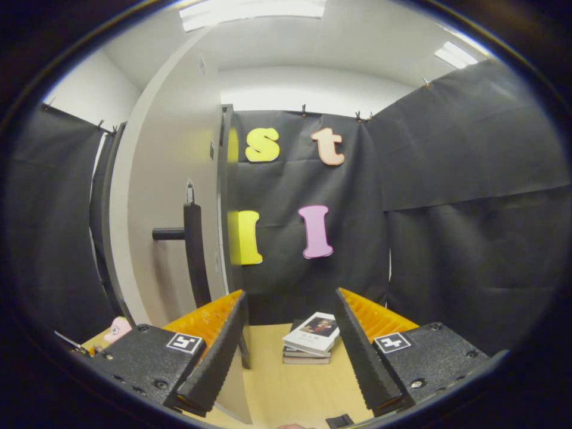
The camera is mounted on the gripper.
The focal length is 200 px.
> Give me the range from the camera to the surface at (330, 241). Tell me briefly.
About 32.2 inches.
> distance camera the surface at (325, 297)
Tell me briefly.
The camera is 31.0 inches from the surface at (325, 297).
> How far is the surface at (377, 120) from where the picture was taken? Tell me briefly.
32.1 inches from the camera.
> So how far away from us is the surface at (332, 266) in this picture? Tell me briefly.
Looks like 31.8 inches.
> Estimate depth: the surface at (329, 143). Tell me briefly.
Roughly 32.4 inches.
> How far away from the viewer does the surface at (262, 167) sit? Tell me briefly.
I'd say 31.0 inches.
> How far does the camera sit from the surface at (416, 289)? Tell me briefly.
Depth: 26.8 inches.
